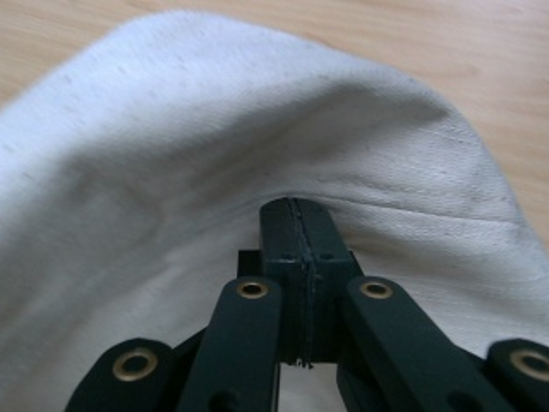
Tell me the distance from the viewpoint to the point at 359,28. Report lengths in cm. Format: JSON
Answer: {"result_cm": 22.7}
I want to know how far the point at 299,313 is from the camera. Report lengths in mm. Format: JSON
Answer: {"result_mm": 82}
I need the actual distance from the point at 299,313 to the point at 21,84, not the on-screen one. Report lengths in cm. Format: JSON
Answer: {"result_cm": 20.7}
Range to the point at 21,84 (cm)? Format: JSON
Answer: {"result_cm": 19.9}
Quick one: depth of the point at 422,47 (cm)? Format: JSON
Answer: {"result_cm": 22.1}
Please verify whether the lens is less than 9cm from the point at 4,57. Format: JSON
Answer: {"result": false}
